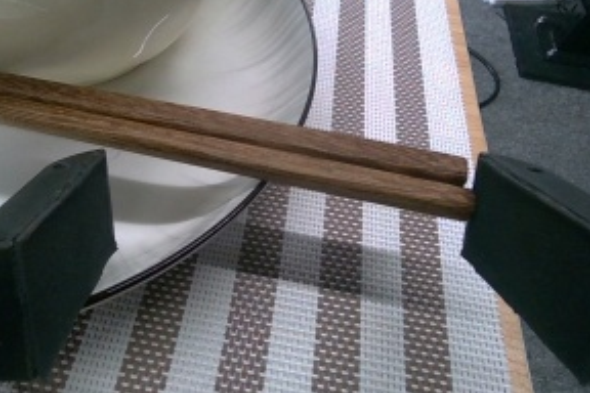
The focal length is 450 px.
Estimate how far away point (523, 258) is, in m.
0.07
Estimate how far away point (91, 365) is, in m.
0.10
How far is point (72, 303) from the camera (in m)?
0.07
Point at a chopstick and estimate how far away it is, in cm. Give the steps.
Location: (345, 166)
Endpoints: (139, 151), (149, 101)
Span in pixels = sqrt((149 - 139)^2 + (151 - 101)^2) = 51 px
Physical span: about 1.1 cm
Depth = focal length * physical span / span in pixels = 450 * 1.1 / 51 = 9.7 cm
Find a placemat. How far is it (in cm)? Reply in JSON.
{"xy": [330, 301], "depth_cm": 11.8}
